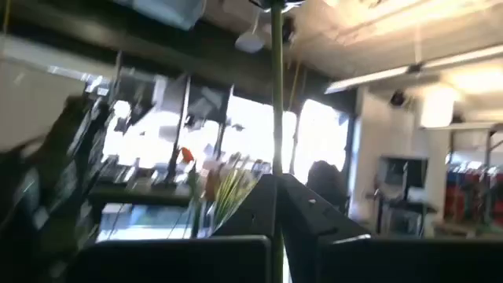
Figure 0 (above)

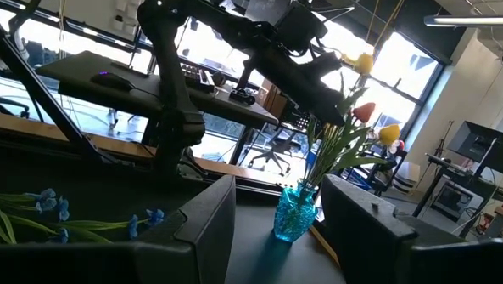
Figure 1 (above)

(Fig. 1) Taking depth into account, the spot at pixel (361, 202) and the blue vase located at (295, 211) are forty-nine centimetres apart.
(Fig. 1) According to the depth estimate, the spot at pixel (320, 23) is forty-three centimetres from the camera.
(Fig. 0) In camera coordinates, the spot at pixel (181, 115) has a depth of one hundred two centimetres.
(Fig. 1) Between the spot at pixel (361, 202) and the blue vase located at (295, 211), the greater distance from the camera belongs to the blue vase located at (295, 211).
